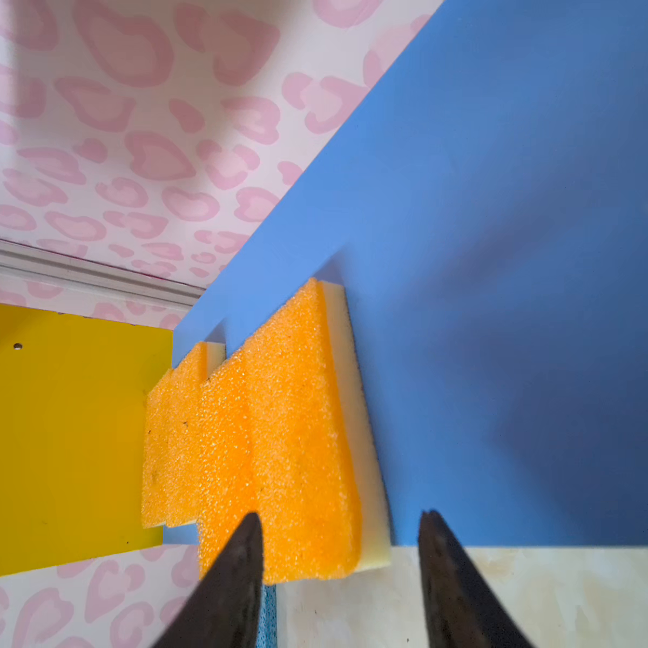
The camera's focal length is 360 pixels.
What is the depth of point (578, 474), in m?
0.097
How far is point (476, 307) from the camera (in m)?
0.127
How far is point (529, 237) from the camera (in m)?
0.117
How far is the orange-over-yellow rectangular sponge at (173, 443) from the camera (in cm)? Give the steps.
Physical span: about 13.1 cm
Opposite edges: (160, 524), (189, 352)
Span in pixels = sqrt((189 - 160)^2 + (524 - 352)^2) = 174 px
Depth = focal length * physical span / span in pixels = 360 * 13.1 / 174 = 27.1 cm
